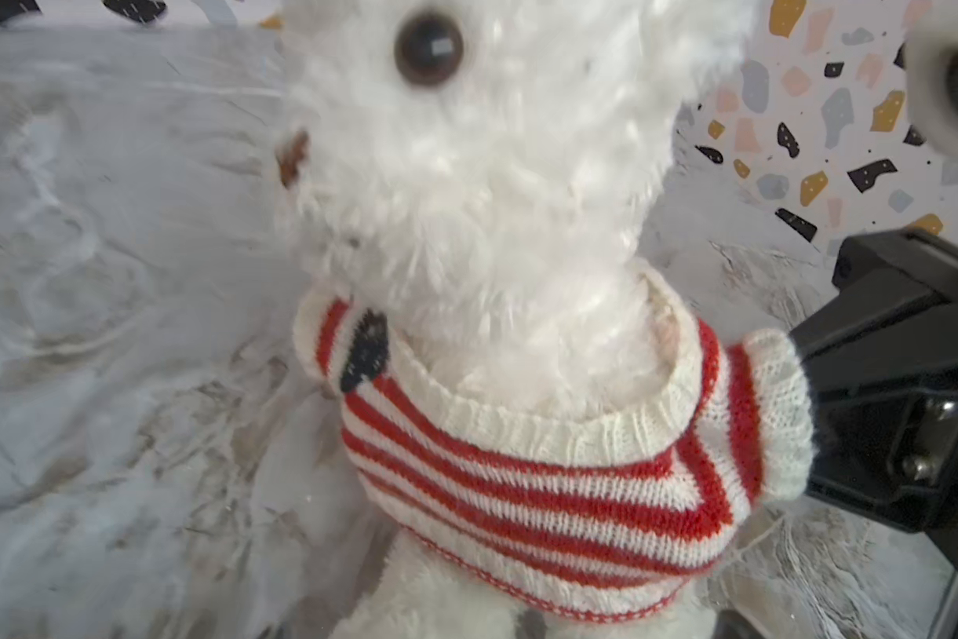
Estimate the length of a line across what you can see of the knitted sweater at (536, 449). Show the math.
True size ~ 15.1 cm
Endpoints: (353, 463), (811, 430)
Size in the image = sqrt((811 - 353)**2 + (463 - 430)**2) = 459 px
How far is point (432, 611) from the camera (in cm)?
19.4
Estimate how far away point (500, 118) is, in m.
0.122
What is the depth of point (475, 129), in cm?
12.3
